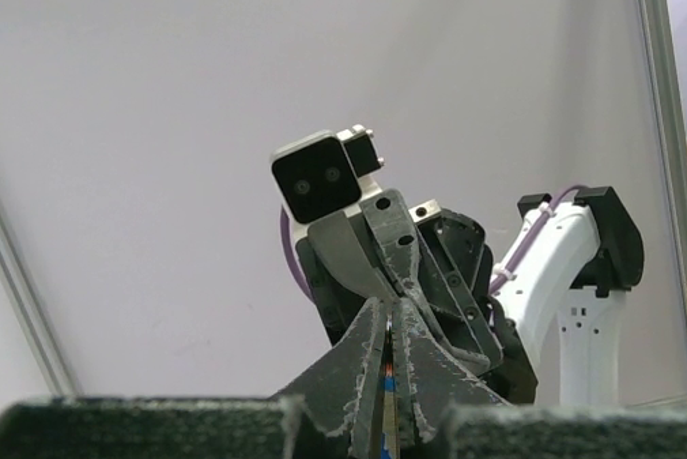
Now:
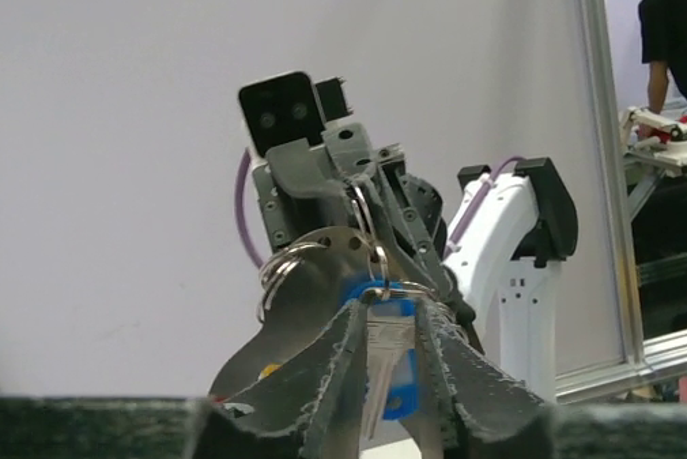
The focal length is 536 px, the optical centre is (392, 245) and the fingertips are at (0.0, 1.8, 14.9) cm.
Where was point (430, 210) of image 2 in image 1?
[472, 244]
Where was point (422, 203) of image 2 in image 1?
[463, 242]
